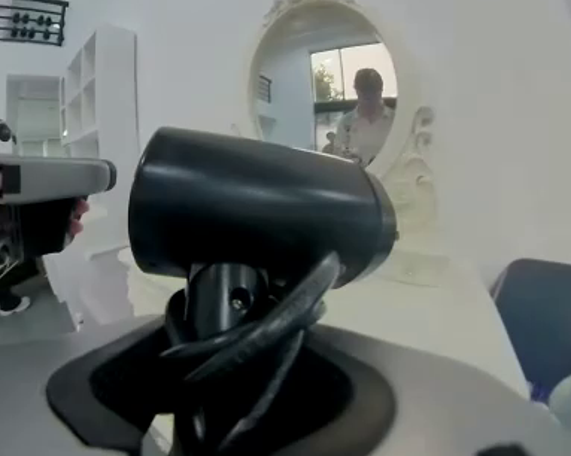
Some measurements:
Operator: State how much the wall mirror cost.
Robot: The photo can't show what the mirror cost, so I can't tell.
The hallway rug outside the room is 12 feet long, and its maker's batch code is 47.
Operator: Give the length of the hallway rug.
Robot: 12 feet
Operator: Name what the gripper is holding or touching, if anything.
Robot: The gripper appears to be holding a black hair dryer with its cord wrapped around the handle.
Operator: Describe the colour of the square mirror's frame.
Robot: The mirror is oval; its frame is off-white.
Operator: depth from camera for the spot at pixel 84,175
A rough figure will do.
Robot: 5in
